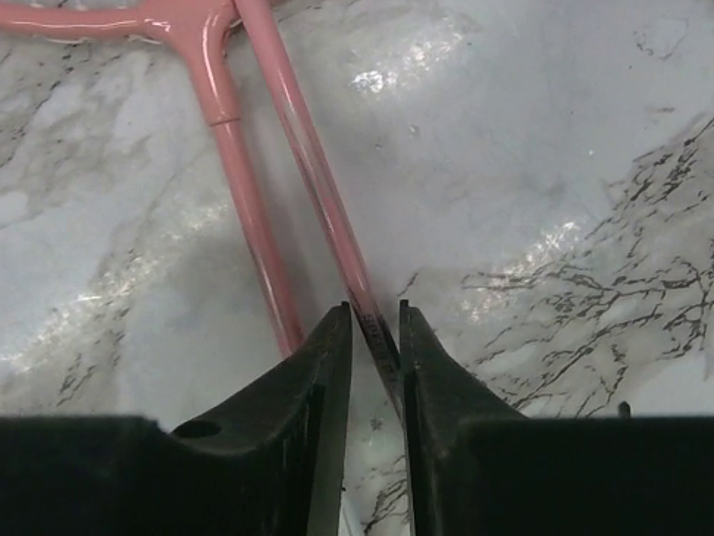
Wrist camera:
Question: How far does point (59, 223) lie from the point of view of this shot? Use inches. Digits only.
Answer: 6.0

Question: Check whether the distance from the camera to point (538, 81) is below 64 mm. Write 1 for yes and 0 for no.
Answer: 0

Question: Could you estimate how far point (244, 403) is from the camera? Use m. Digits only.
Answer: 0.089

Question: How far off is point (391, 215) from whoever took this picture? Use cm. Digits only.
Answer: 15.6

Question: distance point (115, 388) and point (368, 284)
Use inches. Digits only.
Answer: 2.9

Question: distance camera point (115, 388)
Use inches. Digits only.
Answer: 6.4

